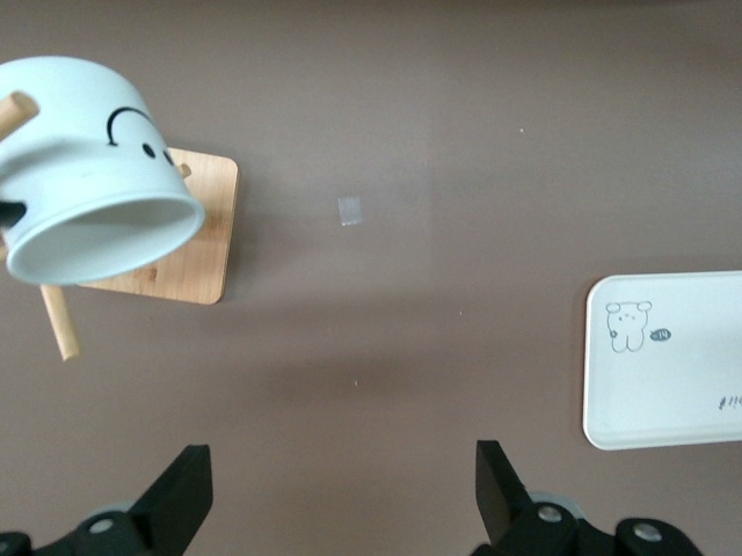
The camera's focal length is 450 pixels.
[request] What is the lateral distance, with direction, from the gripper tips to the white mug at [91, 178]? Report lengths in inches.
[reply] Left by 4.6 inches.
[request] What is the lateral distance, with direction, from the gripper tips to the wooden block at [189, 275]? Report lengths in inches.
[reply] Left by 7.6 inches.
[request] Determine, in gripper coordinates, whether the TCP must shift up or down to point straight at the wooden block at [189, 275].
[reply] Up.
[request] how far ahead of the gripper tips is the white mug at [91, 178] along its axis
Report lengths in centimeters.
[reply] Around 4.6 centimeters.
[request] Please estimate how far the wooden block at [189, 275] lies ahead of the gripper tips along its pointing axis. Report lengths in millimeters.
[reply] Around 329 millimeters.
